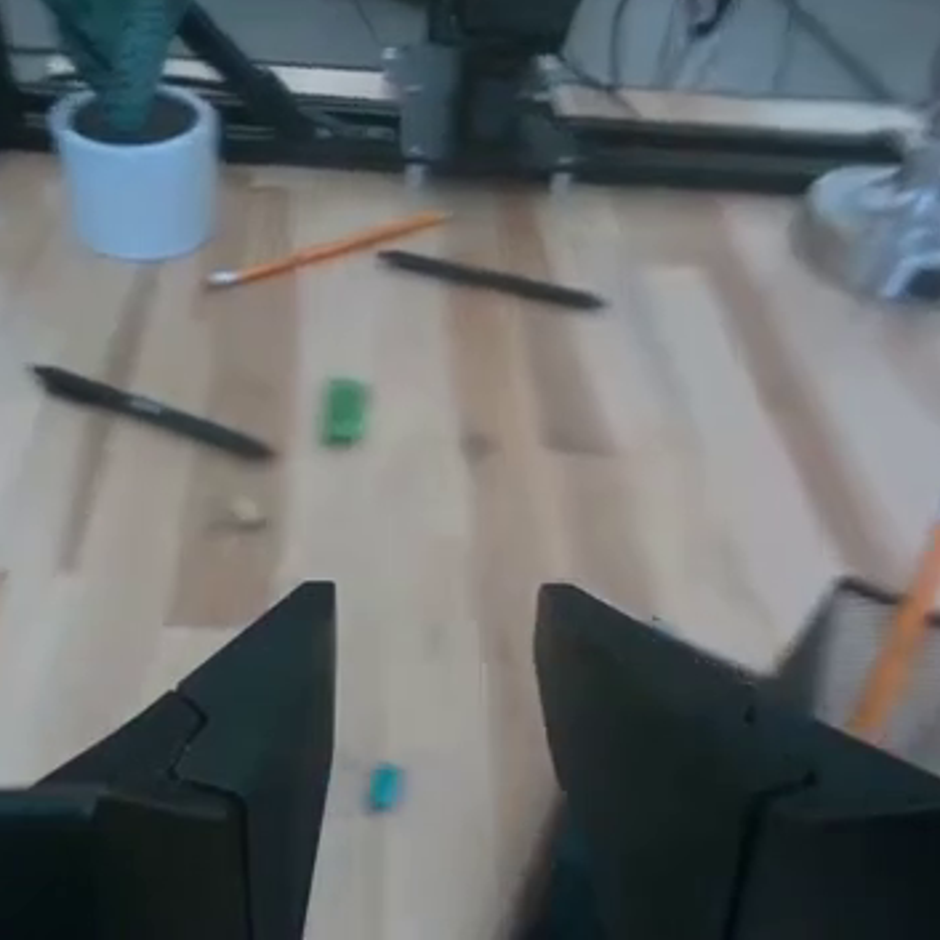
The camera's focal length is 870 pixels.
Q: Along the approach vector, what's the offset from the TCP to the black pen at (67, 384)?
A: 34cm
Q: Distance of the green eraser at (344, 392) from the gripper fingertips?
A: 36cm
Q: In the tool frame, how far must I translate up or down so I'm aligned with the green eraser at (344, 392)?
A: Down: 7cm
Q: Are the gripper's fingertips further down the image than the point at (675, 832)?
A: No
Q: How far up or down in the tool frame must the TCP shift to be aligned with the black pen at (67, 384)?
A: Down: 6cm
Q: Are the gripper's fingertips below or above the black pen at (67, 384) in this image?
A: Below
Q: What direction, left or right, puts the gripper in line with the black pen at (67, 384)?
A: Left
